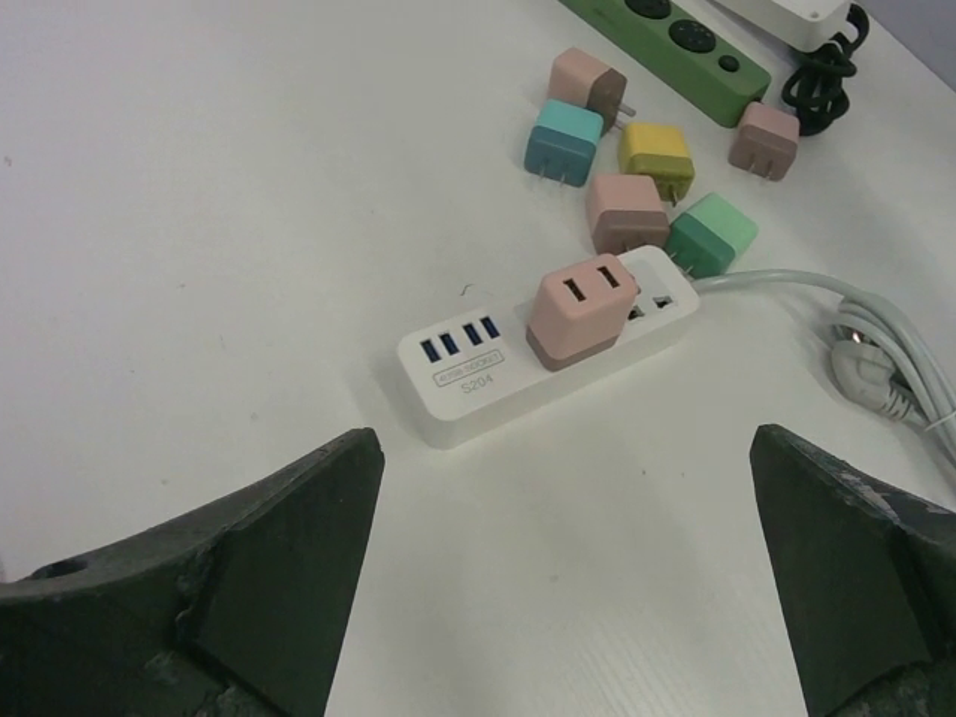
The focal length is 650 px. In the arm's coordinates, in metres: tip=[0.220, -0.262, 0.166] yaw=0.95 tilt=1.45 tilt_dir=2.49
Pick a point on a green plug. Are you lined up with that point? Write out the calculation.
Green plug: pixel (711, 230)
Going straight down, the gripper lands at: (494, 594)
Offset right in the picture: about 0.114 m
Offset up in the picture: about 0.205 m
Picture right, in the arm's axes = (cos(yaw), sin(yaw)) = (cos(0.95), sin(0.95)) = (0.582, 0.813)
Picture up, in the arm's axes = (-sin(yaw), cos(yaw)) = (-0.813, 0.582)
Move = offset right * picture right + offset up * picture up = 0.114 * (0.582, 0.813) + 0.205 * (-0.813, 0.582) = (-0.100, 0.212) m
Target = tip + move = (0.220, -0.262) + (-0.100, 0.212) = (0.120, -0.050) m
Distance to move = sqrt((-0.100)^2 + 0.212^2) = 0.234 m
Lined up (within 0.02 m)? 0.234 >= 0.02, so no
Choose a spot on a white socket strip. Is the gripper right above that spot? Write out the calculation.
White socket strip: pixel (478, 381)
Going straight down, the gripper lands at: (494, 594)
Offset right in the picture: about -0.014 m
Offset up in the picture: about 0.086 m
Picture right, in the arm's axes = (cos(yaw), sin(yaw)) = (cos(0.95), sin(0.95)) = (0.582, 0.813)
Picture up, in the arm's axes = (-sin(yaw), cos(yaw)) = (-0.813, 0.582)
Move = offset right * picture right + offset up * picture up = -0.014 * (0.582, 0.813) + 0.086 * (-0.813, 0.582) = (-0.078, 0.039) m
Target = tip + move = (0.220, -0.262) + (-0.078, 0.039) = (0.142, -0.223) m
Distance to move = sqrt((-0.078)^2 + 0.039^2) = 0.087 m
Lined up (within 0.02 m)? 0.087 >= 0.02, so no
